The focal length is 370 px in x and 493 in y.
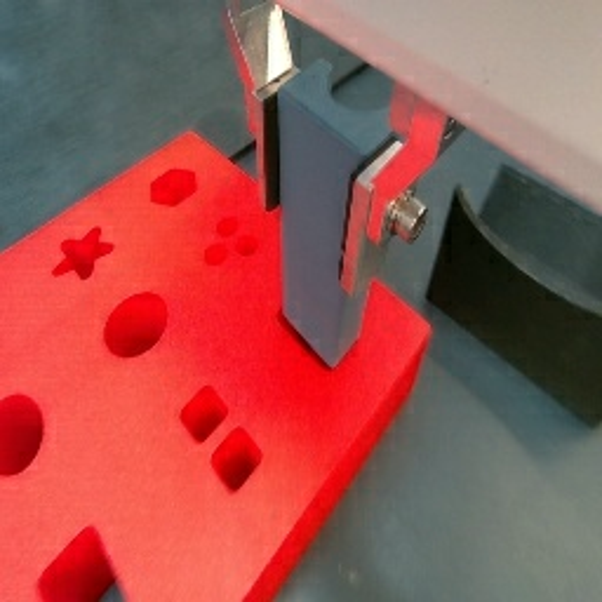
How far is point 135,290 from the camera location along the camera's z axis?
221 millimetres

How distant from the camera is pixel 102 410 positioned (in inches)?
7.18

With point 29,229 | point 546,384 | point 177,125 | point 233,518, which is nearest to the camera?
point 233,518

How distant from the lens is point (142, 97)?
318 millimetres

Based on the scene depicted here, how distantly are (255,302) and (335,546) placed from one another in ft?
0.357

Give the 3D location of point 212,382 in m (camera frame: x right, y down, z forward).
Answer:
(-0.042, 0.030, 0.189)

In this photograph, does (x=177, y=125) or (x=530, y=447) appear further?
(x=177, y=125)

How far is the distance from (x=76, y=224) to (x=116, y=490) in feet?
0.508

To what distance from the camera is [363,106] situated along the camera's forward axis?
16.30 inches

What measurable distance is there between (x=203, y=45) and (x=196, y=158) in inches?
4.52

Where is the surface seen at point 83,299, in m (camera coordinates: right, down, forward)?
(-0.126, -0.002, 0.219)

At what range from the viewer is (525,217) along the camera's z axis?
11.20 inches

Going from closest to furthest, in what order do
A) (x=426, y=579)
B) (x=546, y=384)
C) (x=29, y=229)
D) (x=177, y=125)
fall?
(x=426, y=579), (x=546, y=384), (x=29, y=229), (x=177, y=125)

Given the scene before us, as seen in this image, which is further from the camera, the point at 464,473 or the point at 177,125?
the point at 177,125

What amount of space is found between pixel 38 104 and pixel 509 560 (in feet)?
1.268

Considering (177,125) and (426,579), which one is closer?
(426,579)

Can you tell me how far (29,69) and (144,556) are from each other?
0.933 ft

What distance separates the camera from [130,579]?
145 millimetres

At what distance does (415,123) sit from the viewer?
0.089m

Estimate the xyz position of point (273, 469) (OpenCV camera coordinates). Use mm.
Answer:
(-9, 56, 166)

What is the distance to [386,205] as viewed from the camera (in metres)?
0.106

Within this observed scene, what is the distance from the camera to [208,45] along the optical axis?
348 mm
